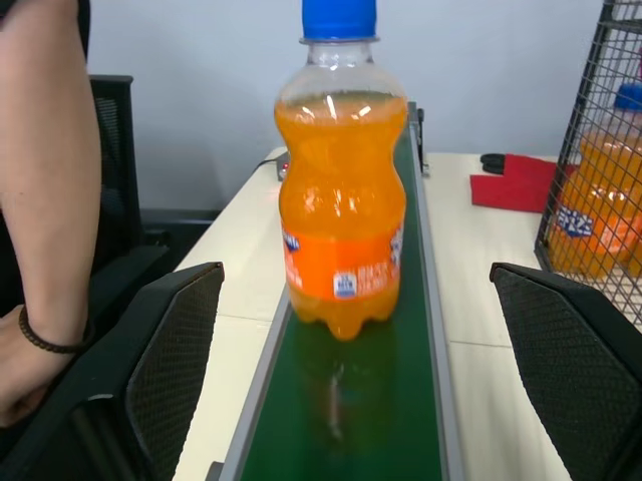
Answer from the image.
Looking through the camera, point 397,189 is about 19 centimetres away.
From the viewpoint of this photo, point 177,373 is 7 centimetres away.
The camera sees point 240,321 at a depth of 34 centimetres.
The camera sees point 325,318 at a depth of 21 centimetres.
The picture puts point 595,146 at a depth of 30 centimetres.
